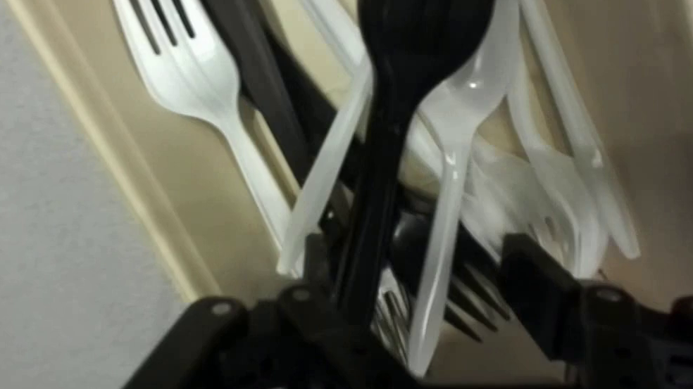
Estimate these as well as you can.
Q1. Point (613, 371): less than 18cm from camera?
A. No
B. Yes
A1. B

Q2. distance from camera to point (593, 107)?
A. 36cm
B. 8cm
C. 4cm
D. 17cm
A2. D

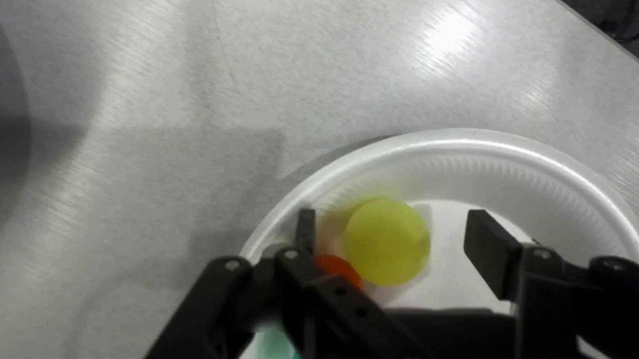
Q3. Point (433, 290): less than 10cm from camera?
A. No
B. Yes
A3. A

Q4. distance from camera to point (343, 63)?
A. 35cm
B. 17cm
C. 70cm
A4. B

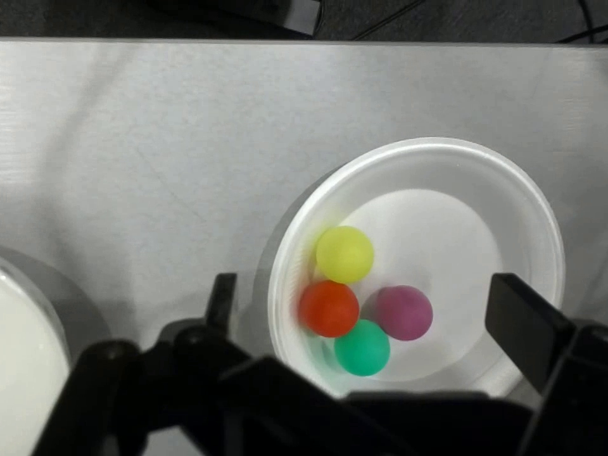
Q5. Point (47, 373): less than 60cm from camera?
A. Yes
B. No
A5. A

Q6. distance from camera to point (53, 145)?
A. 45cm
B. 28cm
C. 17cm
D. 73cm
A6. B

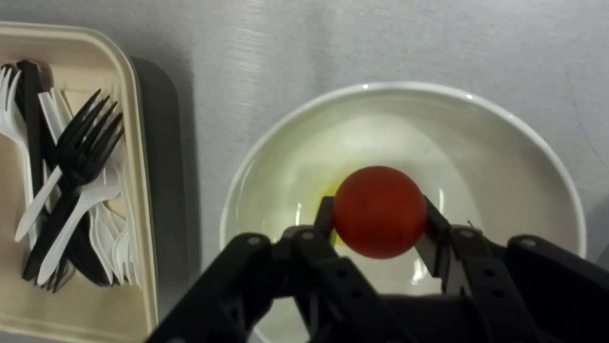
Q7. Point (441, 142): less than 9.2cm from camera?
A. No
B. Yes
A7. A

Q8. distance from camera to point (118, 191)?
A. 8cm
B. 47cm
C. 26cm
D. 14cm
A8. C

